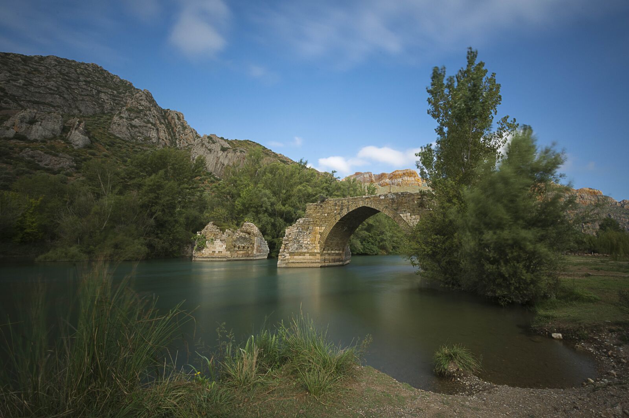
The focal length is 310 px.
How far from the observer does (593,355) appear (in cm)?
462

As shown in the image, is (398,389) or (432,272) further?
(432,272)

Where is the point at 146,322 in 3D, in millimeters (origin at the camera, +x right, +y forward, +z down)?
(-1592, 2957, 1072)

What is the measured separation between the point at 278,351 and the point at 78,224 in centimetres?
2521

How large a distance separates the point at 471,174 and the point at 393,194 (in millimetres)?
5664

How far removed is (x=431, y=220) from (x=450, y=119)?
4.44m

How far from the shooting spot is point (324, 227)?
2017cm

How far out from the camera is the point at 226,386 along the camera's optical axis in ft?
9.73

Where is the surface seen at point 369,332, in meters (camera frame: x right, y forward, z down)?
(1.14, 6.48, 2.56)

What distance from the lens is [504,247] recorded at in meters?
7.34

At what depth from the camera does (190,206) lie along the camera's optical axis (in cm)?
3606

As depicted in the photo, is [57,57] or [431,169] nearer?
[431,169]

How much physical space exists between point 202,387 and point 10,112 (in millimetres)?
61942

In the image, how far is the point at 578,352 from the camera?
4797 millimetres

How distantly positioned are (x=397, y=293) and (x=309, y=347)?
888 cm

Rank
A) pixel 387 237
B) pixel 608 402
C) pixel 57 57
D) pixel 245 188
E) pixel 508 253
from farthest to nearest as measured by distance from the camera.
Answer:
1. pixel 57 57
2. pixel 387 237
3. pixel 245 188
4. pixel 508 253
5. pixel 608 402

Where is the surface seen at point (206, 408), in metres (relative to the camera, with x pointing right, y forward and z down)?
(-0.84, 2.42, 1.54)

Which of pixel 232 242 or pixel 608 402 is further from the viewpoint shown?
pixel 232 242

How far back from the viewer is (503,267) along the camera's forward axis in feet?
24.2

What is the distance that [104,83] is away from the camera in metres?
73.8

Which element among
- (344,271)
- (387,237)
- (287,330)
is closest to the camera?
(287,330)

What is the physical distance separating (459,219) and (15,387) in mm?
9021

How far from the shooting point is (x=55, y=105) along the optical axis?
180ft
